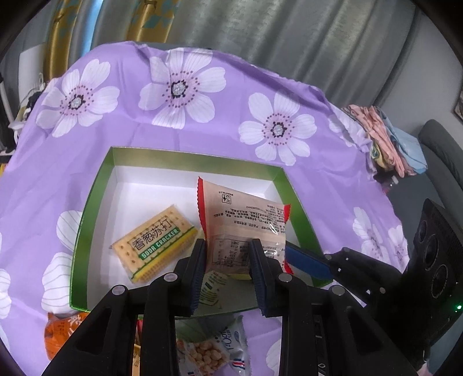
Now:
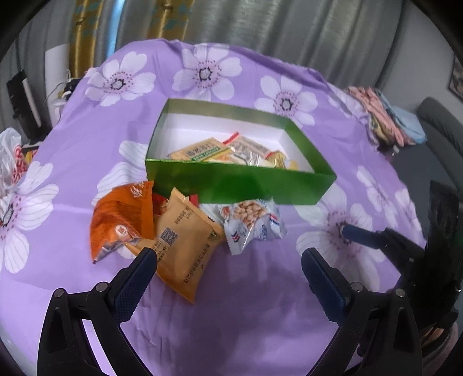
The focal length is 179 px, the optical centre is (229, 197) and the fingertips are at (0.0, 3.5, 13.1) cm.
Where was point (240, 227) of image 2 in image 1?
[196, 372]
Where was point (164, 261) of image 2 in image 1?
out of view
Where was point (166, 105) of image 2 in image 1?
[109, 155]
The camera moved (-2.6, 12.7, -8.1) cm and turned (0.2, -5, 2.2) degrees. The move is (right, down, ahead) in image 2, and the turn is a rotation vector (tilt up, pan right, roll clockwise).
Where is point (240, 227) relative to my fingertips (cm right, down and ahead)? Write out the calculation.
Match in image 1: (196, 372)
Lens distortion: too large to triangulate
Depth by eye ≈ 18.2 cm
Right of the camera = (x - centre x) · depth / focal length = (240 - 229) · 18.2 / 179 = 1.1 cm
Down from the camera = (y - centre y) · depth / focal length = (227 - 197) · 18.2 / 179 = 3.1 cm
From the fingertips = (right, down, depth) - fingertips = (1.1, 3.1, 18.2) - (0.0, 3.5, 13.1) = (1.1, -0.4, 5.1) cm
Between the fingers? no
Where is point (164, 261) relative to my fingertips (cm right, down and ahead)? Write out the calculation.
Match in image 1: out of view, so can't triangulate
Depth by eye ≈ 13.7 cm
Right of the camera ≈ -5.5 cm
Down from the camera ≈ 5.4 cm
From the fingertips = (right, down, depth) - fingertips = (-5.5, 5.4, 13.7) - (0.0, 3.5, 13.1) = (-5.5, 1.9, 0.6) cm
Between the fingers? no
